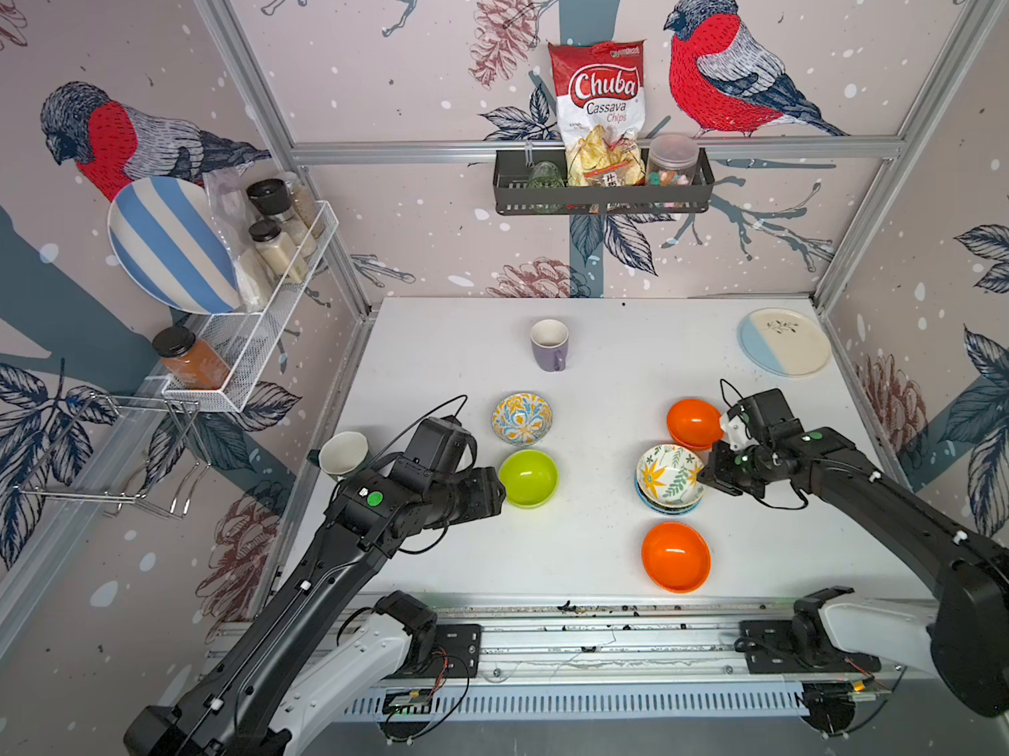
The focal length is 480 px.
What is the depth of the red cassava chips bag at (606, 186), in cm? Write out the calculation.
True span ≈ 14.2 cm
Endpoints: (569, 186), (643, 186)
Span in the image = 643 - 569 = 74 px
Distance = focal length * true span / span in the image = 480 * 14.2 / 74 = 92.1 cm
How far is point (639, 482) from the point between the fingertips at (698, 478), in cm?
10.6
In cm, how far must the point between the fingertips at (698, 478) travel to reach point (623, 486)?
14.9
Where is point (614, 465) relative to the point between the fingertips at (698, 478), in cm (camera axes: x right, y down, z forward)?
-13.7, 0.4, 10.2
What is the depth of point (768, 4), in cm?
118.8
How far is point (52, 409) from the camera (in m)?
0.545
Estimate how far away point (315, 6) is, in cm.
77.9
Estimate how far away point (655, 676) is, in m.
0.729
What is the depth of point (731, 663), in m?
0.734
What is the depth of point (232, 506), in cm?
81.3
